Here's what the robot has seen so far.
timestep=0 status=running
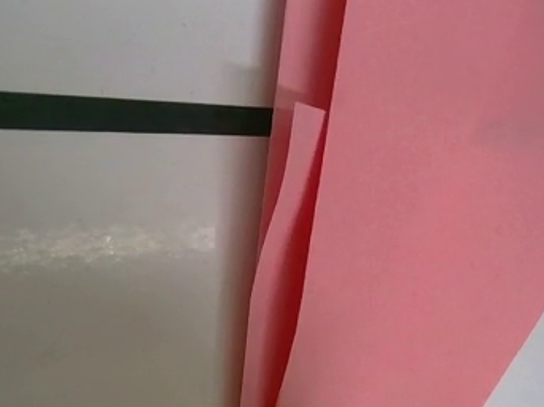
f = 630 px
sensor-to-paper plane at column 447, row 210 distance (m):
0.114
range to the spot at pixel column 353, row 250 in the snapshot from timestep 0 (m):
0.099
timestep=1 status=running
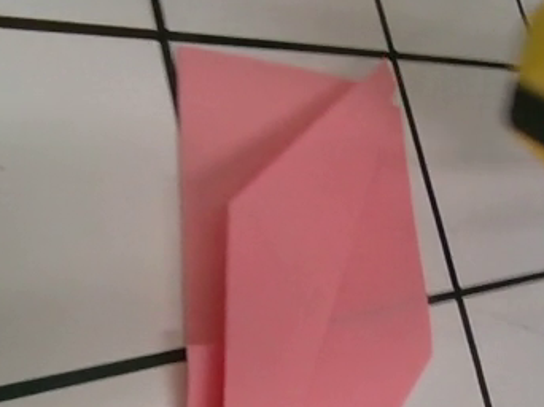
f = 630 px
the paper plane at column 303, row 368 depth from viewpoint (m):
0.194
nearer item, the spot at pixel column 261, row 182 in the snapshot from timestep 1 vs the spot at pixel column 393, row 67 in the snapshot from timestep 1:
spot at pixel column 261, row 182 in the snapshot from timestep 1
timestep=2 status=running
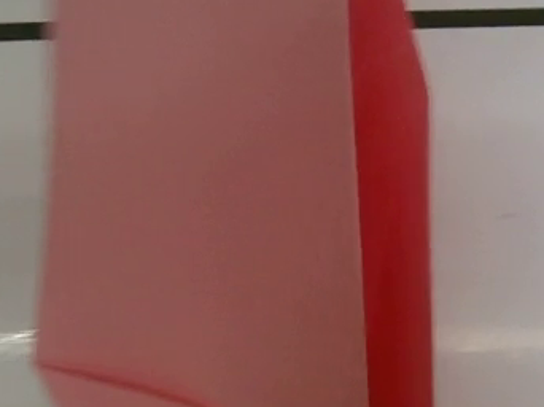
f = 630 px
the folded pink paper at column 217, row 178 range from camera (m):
0.130
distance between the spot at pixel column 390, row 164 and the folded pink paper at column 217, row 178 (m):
0.035
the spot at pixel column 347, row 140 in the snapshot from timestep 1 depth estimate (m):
0.235
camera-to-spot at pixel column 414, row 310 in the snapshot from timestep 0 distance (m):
0.108
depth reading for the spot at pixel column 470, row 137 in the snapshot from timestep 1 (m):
0.271
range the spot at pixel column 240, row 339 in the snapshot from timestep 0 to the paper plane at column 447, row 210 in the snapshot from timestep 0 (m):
0.048
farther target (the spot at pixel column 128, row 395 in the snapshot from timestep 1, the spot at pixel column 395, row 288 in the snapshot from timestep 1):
spot at pixel column 395, row 288 in the snapshot from timestep 1
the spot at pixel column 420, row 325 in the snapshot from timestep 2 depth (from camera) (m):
0.127
